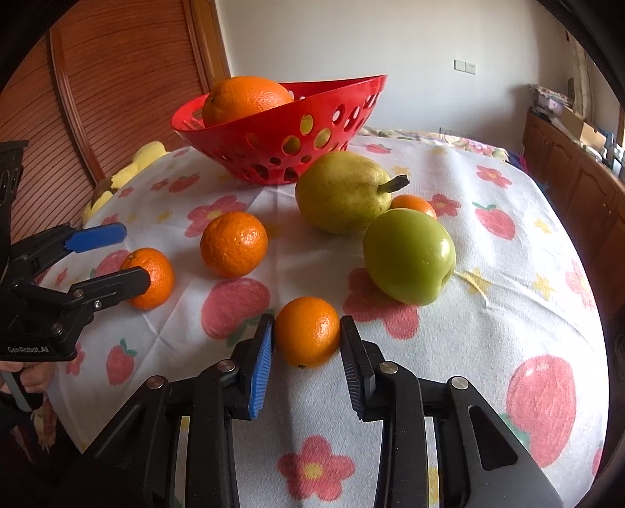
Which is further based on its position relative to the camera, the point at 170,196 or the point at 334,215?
the point at 170,196

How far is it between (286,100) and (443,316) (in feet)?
0.647

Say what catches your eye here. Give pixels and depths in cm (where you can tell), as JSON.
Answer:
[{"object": "mandarin", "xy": [233, 243], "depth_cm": 14.1}, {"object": "tiny orange", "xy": [414, 205]}, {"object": "pear", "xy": [344, 192], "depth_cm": 14.0}, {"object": "green apple", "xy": [408, 254], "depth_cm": 11.0}, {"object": "slatted wooden door", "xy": [117, 98]}]

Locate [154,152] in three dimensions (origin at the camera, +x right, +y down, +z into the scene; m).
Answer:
(-0.450, -0.314, 0.557)

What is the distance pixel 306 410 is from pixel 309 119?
185 mm

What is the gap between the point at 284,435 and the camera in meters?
0.093

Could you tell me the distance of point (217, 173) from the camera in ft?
0.970

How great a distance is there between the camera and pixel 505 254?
0.476 ft

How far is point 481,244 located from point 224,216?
195mm

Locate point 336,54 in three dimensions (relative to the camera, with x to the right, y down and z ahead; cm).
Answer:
(23.0, -156.0, 133.9)

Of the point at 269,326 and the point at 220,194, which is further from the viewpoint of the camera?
the point at 220,194

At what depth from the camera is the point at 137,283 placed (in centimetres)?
12.4

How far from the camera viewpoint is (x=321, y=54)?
136.9 cm

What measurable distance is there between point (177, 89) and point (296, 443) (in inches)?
48.37

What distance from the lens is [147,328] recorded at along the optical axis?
14.3 centimetres

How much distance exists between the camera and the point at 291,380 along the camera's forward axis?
0.369 feet

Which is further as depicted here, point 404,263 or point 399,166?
point 399,166

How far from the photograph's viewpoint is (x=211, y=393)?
6.1cm
